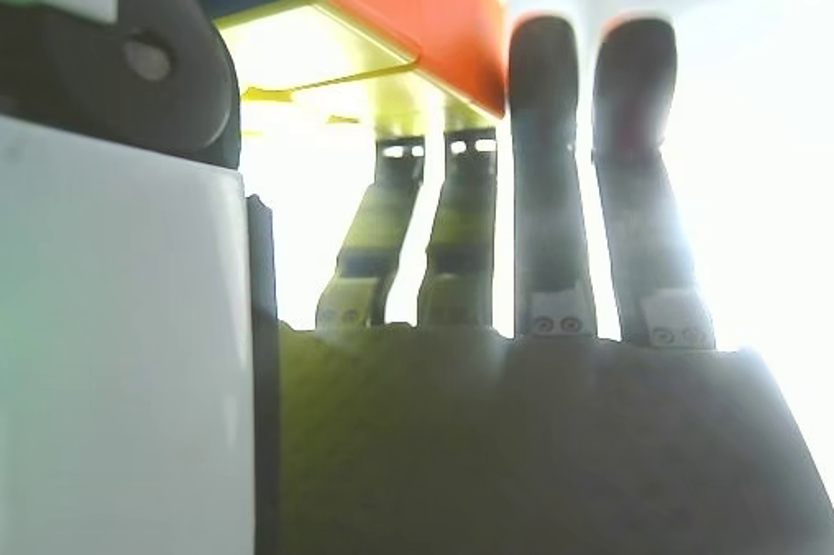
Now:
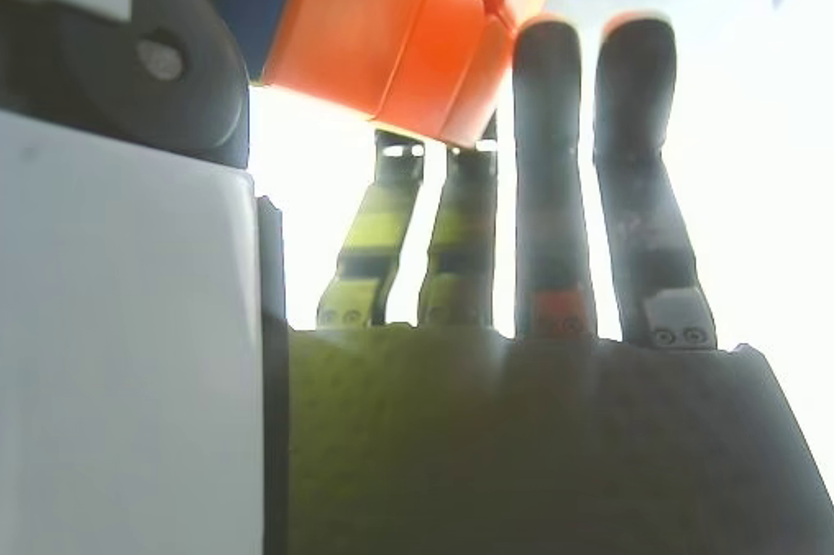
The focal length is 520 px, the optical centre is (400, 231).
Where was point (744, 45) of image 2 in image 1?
[805, 30]
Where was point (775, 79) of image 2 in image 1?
out of view
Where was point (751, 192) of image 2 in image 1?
[831, 180]
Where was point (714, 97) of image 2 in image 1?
[780, 87]
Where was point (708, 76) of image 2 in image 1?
[770, 66]
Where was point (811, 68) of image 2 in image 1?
out of view
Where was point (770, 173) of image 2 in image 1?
out of view
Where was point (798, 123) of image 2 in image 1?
out of view
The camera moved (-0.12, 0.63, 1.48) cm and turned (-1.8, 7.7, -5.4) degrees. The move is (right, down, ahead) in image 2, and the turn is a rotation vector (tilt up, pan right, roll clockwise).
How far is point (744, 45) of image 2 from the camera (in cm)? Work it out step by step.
In image 1: (805, 30)
Lens distortion: too large to triangulate
Depth ~ 32.4 cm
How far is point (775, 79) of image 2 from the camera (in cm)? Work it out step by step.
In image 1: out of view, so can't triangulate
Depth ~ 31.7 cm
